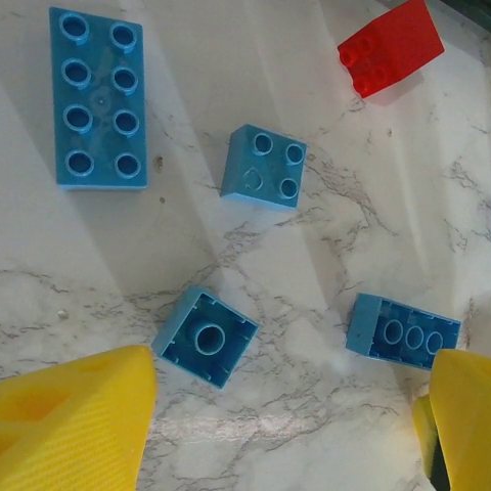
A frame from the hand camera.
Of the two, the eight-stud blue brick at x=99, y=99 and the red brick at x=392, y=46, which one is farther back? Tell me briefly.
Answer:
I'd go with the red brick.
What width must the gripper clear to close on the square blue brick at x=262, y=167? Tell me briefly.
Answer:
Something like 3.6 cm.
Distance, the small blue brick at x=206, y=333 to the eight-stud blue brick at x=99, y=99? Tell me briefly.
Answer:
Estimated: 10.1 cm.
